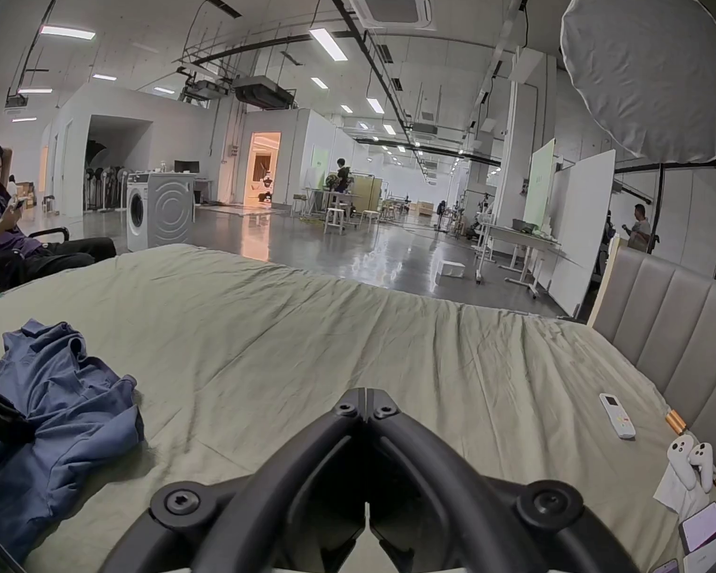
[request] How far back from the lens is the spot at (393, 159)?
A: 40.8ft
B: 74.1ft
C: 22.4ft
D: 134.7ft
[reply] C: 22.4ft
[request] Tell which is farther away: the spot at (280, 215) or the spot at (277, 243).
A: the spot at (280, 215)
B: the spot at (277, 243)
[reply] A: the spot at (280, 215)
[request] Find the distance between the spot at (330, 116) and the camera.
A: 33.7ft
B: 72.3ft
C: 49.4ft
D: 23.0ft
[reply] D: 23.0ft
[request] What's the distance from my viewpoint to the spot at (198, 149)?
A: 9.7ft
B: 41.2ft
C: 85.0ft
D: 20.0ft
[reply] D: 20.0ft
